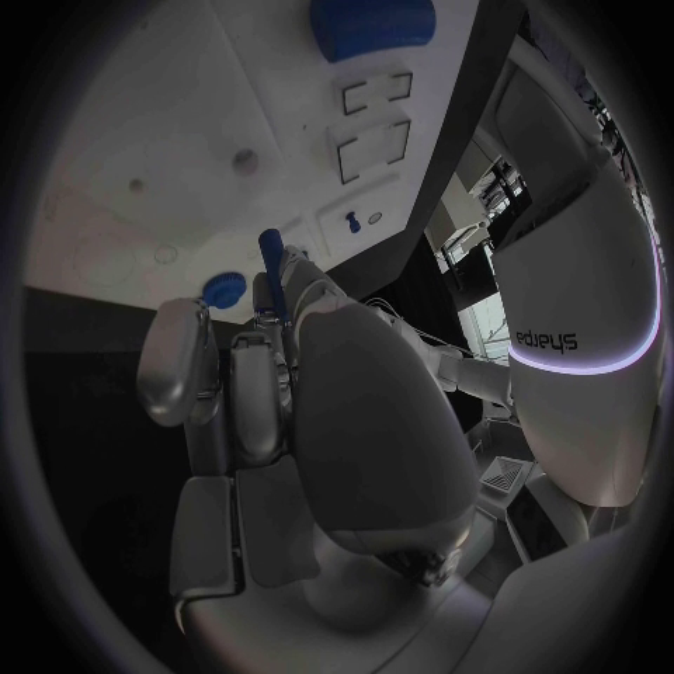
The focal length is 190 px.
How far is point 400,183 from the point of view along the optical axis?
0.206 metres

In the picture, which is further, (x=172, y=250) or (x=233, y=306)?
(x=233, y=306)

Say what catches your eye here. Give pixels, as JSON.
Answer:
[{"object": "blue cylinder", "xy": [369, 25]}]

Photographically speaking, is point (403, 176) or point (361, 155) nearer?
point (361, 155)

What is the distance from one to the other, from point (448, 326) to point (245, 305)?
5.014 feet

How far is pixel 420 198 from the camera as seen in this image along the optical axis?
26.6cm

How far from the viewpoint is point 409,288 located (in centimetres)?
146.9

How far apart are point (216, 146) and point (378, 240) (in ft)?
1.015

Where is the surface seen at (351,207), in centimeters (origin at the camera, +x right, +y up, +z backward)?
(2.4, 12.6, -21.0)

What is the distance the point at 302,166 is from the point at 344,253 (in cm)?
19.2

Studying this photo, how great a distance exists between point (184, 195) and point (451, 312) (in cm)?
164.4

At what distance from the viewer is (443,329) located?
4.633 ft

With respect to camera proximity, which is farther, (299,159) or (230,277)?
(230,277)

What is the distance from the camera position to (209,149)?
7.7 centimetres

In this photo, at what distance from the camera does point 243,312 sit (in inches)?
13.05

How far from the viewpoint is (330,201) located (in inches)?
7.63

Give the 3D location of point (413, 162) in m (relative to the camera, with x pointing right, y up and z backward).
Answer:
(0.098, 0.167, -0.179)

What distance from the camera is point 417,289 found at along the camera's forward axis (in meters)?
1.483
